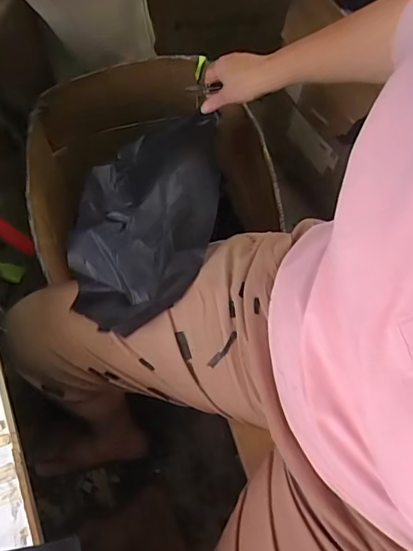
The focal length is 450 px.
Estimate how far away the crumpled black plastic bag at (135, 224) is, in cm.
60.4
